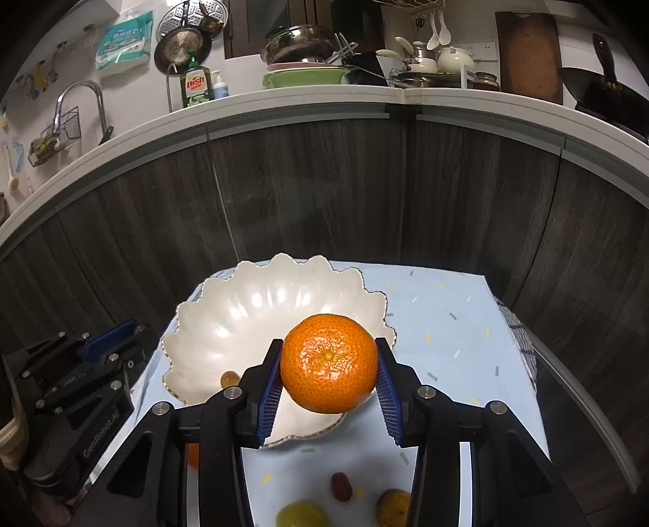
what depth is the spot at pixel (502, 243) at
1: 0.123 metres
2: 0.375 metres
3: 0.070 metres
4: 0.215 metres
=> 2
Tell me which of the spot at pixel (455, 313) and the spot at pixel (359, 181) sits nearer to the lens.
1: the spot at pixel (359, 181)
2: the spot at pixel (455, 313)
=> 2
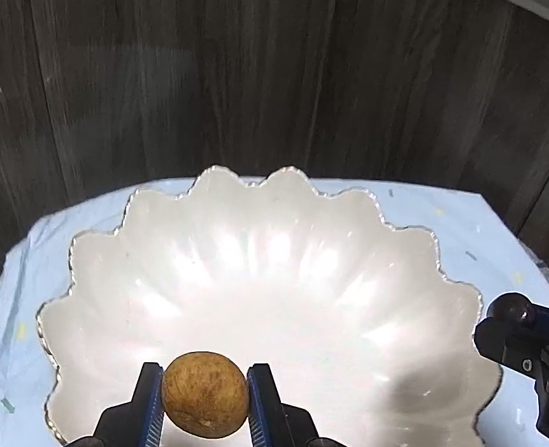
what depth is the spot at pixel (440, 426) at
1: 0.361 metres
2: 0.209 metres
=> 2
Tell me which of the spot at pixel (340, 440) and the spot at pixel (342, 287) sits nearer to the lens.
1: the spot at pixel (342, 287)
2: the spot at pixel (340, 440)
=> 2
